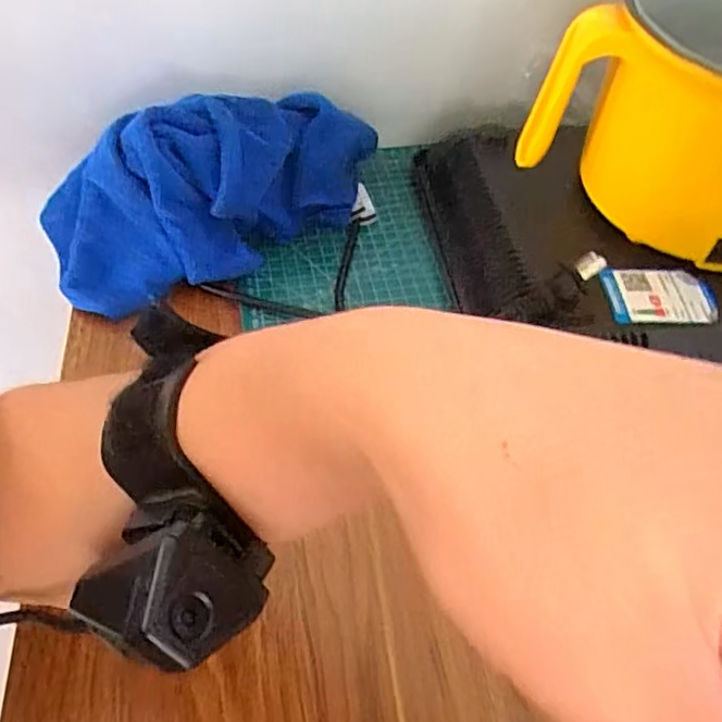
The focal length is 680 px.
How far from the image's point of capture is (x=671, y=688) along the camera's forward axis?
0.353 feet

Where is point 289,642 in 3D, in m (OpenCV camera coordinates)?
(-0.035, 0.137, 0.330)

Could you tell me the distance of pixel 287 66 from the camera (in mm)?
537

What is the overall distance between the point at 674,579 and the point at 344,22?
460mm

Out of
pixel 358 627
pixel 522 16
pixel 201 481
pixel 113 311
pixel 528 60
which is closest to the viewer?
pixel 201 481

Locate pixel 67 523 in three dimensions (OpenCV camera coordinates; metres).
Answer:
(-0.104, 0.058, 0.239)

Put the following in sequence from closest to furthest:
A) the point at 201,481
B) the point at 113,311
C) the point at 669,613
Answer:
the point at 669,613 → the point at 201,481 → the point at 113,311

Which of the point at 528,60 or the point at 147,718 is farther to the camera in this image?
the point at 528,60

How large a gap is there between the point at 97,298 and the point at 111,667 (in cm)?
23.7

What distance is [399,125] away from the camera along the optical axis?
65.2cm

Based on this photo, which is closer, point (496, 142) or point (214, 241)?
point (214, 241)

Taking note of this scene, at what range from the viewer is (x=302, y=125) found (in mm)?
486

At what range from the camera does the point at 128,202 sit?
451mm

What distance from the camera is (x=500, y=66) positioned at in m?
0.586

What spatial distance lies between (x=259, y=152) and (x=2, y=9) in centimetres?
17.4

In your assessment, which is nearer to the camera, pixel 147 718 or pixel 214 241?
pixel 147 718

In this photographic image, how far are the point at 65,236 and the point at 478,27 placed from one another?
0.346 m

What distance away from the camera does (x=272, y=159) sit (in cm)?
47.4

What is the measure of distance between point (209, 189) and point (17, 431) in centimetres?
22.4

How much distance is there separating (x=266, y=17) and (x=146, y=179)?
140 millimetres

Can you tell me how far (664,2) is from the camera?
42.4cm

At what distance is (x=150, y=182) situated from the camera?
44.0 centimetres

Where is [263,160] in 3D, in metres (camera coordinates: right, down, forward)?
(-0.068, -0.140, 0.471)
